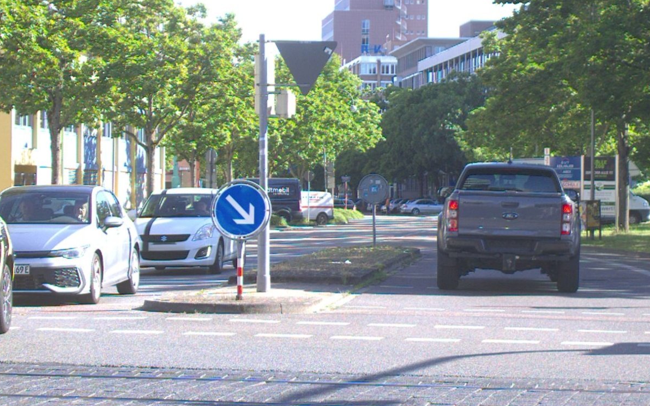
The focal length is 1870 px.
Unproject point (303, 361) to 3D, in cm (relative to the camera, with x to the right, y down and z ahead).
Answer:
(-17, 126, 1493)

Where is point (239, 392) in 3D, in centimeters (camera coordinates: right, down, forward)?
(-56, 124, 1234)

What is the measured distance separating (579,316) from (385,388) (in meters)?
8.56

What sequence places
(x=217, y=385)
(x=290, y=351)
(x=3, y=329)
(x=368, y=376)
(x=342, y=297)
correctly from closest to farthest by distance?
(x=217, y=385) < (x=368, y=376) < (x=290, y=351) < (x=3, y=329) < (x=342, y=297)

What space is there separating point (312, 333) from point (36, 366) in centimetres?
407

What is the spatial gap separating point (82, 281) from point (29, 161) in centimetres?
5574

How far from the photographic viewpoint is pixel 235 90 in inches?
2949

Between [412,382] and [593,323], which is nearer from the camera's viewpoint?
[412,382]

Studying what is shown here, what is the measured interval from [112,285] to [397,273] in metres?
8.60

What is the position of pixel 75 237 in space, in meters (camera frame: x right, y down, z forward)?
(-2.96, 0.41, 22.11)

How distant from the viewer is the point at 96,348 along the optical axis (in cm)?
1584

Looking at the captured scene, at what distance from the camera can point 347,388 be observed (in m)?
12.8

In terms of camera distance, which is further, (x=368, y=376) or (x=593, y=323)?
(x=593, y=323)

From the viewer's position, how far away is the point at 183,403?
11.8 m

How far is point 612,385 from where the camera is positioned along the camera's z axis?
13258mm

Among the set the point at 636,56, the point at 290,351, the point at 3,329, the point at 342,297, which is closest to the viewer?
the point at 290,351

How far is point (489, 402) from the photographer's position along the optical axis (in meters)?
11.9

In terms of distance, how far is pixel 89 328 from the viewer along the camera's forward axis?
1798 cm

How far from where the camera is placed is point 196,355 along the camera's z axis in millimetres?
15532

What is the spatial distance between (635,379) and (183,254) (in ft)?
61.1

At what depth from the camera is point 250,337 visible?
17404mm

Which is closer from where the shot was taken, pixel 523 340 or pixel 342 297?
pixel 523 340

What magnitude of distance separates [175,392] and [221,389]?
1.05 ft
